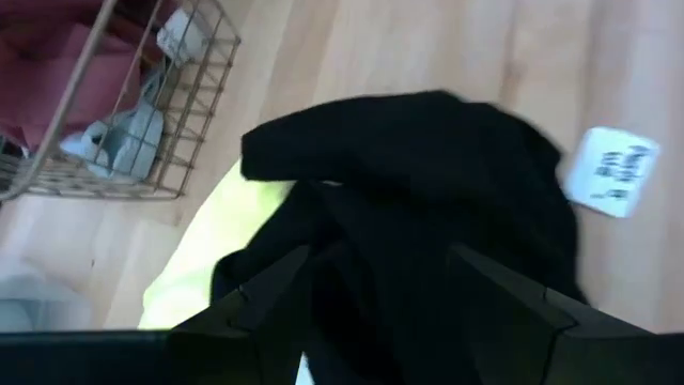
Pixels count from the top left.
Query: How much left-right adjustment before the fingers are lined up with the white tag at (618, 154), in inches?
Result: 6 in right.
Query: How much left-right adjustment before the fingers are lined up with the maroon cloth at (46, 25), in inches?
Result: 9 in left.
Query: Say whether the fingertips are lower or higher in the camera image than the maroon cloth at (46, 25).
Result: Lower.
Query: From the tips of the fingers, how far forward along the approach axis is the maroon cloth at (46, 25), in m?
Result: Approx. 0.19 m.
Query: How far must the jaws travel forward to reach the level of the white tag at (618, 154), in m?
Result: Approx. 0.10 m.
